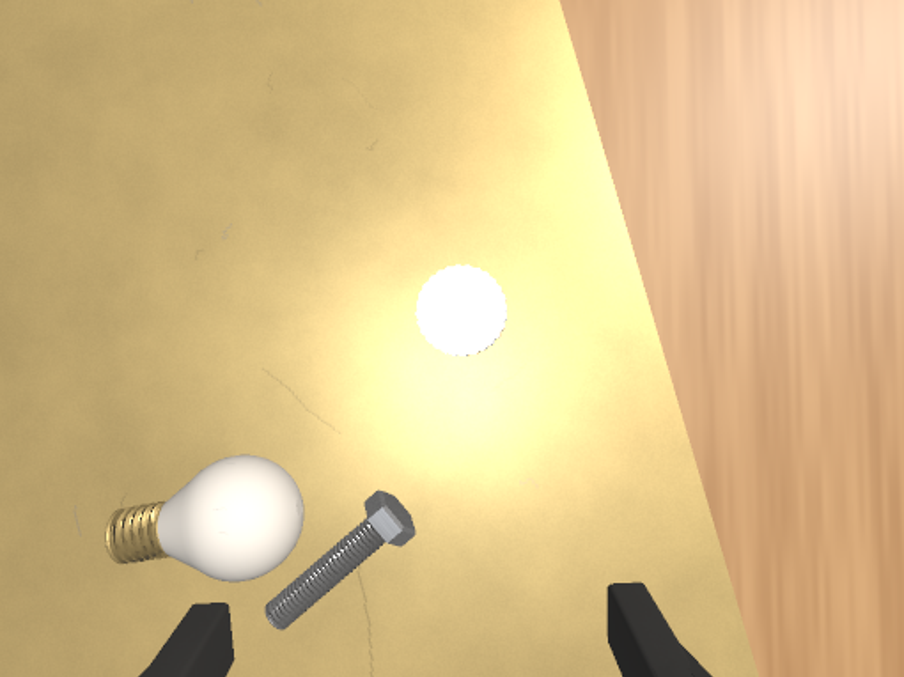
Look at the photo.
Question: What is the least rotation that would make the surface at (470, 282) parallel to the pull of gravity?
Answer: About 90°.

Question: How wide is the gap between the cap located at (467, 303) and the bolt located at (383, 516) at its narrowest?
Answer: About 4.7 cm.

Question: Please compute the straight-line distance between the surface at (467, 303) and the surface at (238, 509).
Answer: About 8.7 cm.

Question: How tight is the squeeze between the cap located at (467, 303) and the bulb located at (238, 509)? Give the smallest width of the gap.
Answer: About 5.8 cm.

